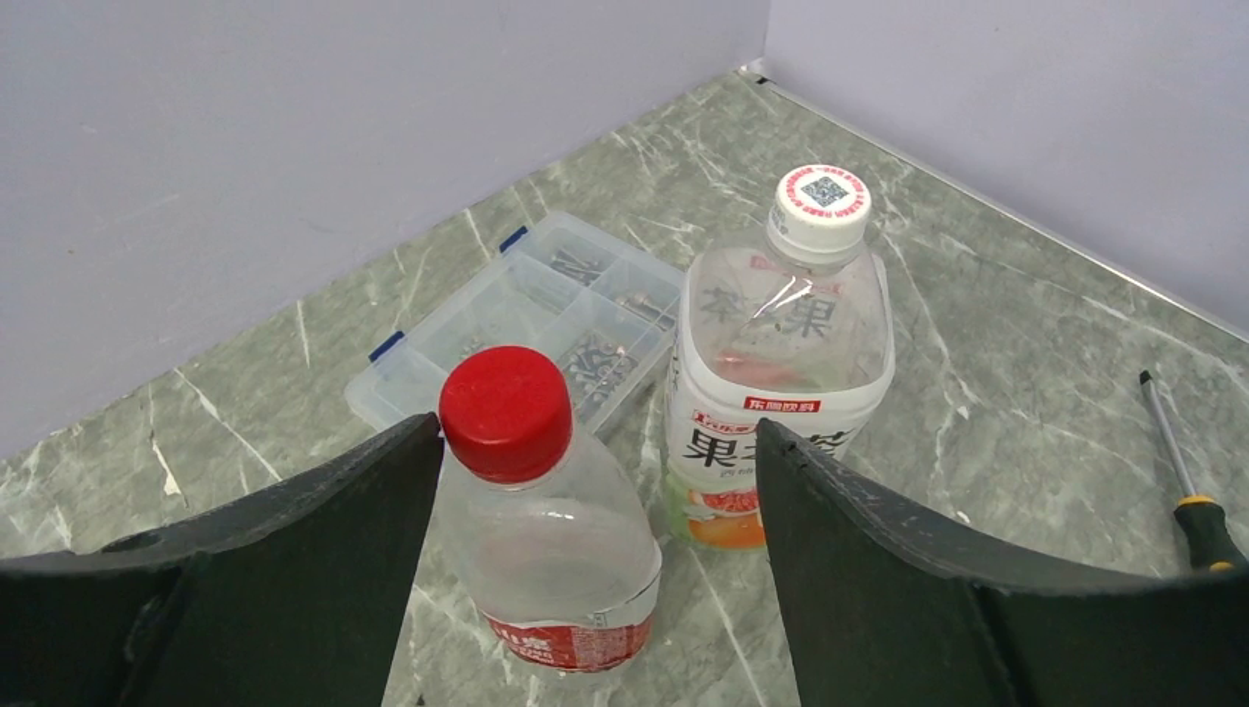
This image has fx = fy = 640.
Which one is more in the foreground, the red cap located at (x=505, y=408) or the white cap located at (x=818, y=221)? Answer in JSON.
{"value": "red cap"}
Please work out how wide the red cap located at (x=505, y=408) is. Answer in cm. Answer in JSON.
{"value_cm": 3.0}
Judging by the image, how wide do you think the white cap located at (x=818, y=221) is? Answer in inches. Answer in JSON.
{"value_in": 1.1}
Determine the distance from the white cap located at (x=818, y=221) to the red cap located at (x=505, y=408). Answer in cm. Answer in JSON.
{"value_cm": 11.0}
